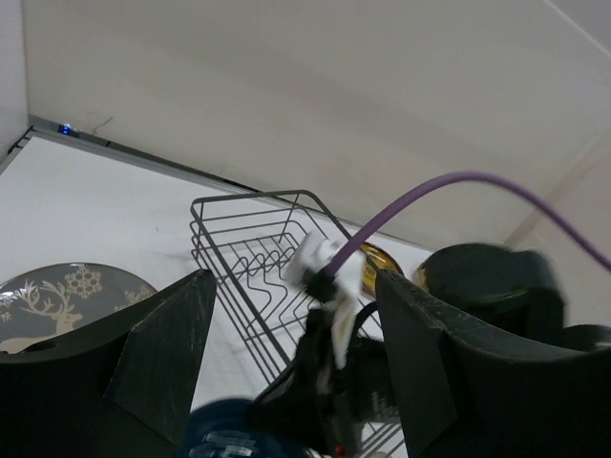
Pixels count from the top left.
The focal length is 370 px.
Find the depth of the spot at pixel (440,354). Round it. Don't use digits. eight centimetres
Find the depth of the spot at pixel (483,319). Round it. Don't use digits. twenty centimetres
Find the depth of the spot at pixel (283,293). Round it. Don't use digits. sixty-three centimetres
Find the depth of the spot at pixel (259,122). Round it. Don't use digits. seventy-three centimetres
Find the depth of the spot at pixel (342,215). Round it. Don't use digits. ninety-one centimetres
